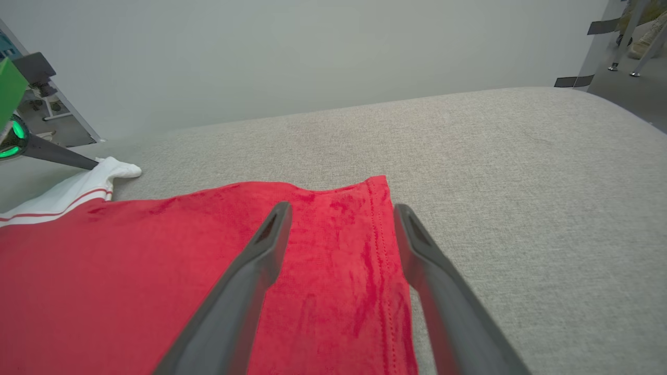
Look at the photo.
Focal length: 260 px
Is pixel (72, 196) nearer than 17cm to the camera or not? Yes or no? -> No.
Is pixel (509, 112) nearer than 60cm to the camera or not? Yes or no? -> Yes.
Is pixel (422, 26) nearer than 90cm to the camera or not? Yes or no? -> Yes.
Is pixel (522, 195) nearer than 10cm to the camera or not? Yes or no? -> No.
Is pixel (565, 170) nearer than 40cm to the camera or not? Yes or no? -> Yes.
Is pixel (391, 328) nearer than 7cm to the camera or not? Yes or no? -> No.
